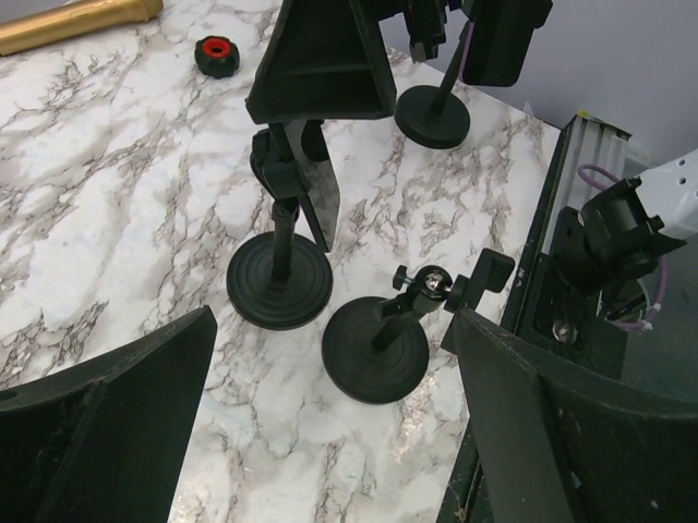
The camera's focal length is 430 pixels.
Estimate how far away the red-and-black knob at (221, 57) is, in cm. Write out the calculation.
True span ≈ 5.6 cm
Opposite edges: (195, 57), (239, 57)
Apparent span = 239 − 195 = 44 px
Depth = focal length × true span ÷ apparent span = 430 × 5.6 ÷ 44 = 54.7 cm
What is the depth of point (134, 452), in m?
0.096
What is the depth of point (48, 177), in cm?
46.8
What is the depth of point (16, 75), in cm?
52.2
